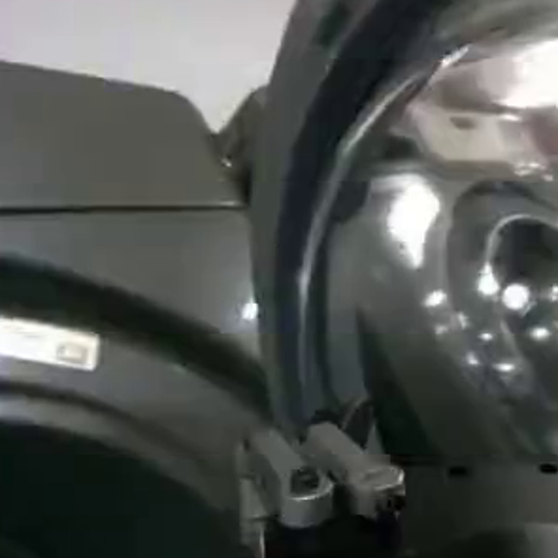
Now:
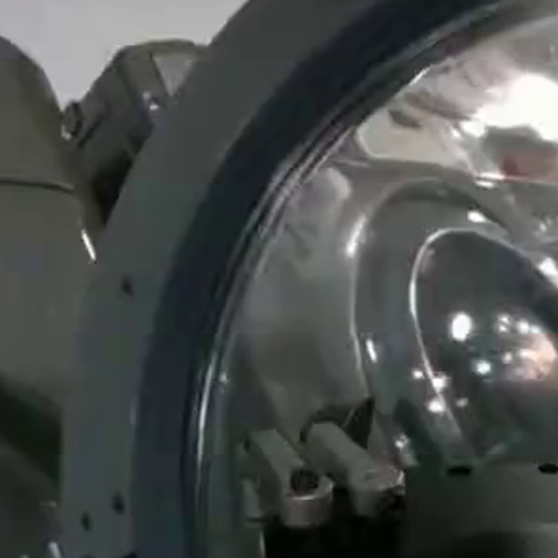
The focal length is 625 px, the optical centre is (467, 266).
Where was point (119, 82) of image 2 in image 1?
[252, 117]
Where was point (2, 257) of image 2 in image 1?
[206, 261]
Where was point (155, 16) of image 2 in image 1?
[208, 24]
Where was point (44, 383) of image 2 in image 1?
[251, 350]
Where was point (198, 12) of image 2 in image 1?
[245, 16]
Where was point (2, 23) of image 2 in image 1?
[84, 46]
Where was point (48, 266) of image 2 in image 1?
[233, 266]
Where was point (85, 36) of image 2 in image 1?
[152, 50]
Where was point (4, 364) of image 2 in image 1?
[225, 338]
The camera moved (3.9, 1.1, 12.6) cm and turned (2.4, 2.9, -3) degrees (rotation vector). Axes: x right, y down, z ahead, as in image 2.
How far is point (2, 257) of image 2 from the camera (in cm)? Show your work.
In image 1: (206, 261)
Lens distortion: small
Without the rotation = (206, 261) rotated by (-2.4, -2.9, 3) degrees = (168, 273)
Shift in x = 168 - 2 = 166 px
Pixels from centre = 168 - 467 = -299 px
Depth = (focal length × move right - pixels from centre × move ahead) / shift = (625 × 3.9 - (-299) × 12.6) / 166 = (2437.5 - (-3767.4)) / 166 = 6204.9 / 166 = 37.4 cm
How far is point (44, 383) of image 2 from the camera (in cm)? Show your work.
In image 1: (251, 350)
Lens distortion: small
Without the rotation = (251, 350) rotated by (-2.4, -2.9, 3) degrees = (209, 366)
Shift in x = 209 - 44 = 165 px
Pixels from centre = 209 - 467 = -258 px
Depth = (focal length × move right - pixels from centre × move ahead) / shift = (625 × 3.9 - (-258) × 12.6) / 165 = (2437.5 - (-3250.8)) / 165 = 5688.3 / 165 = 34.5 cm
